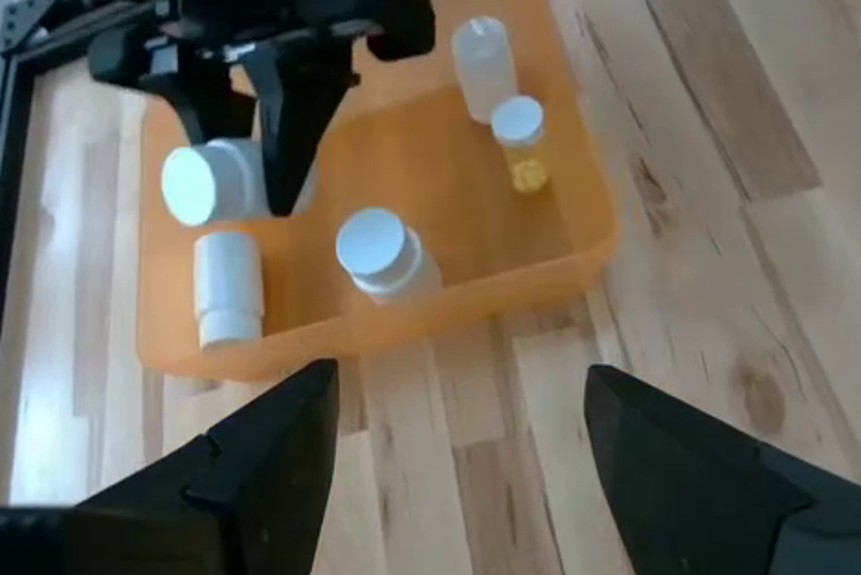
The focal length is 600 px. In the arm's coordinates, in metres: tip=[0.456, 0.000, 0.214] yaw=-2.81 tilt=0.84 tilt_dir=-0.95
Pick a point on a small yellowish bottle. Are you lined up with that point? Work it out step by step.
Small yellowish bottle: pixel (516, 120)
Where the gripper would land if lowered straight down: (573, 508)
Error right in the picture ≈ -0.001 m
Error up in the picture ≈ 0.179 m
Picture right, in the arm's axes = (cos(yaw), sin(yaw)) = (cos(-2.81), sin(-2.81)) = (-0.946, -0.326)
Picture up, in the arm's axes = (-sin(yaw), cos(yaw)) = (0.326, -0.946)
Move = error right · picture right + error up · picture up = -0.001 · (-0.946, -0.326) + 0.179 · (0.326, -0.946) = (0.059, -0.169) m
Target = tip + move = (0.456, 0.000) + (0.059, -0.169) = (0.515, -0.169) m
Length of the move = √(0.059² + (-0.169)²) = 0.179 m
Lined up (within 0.02 m)? 0.179 ≥ 0.02, so no
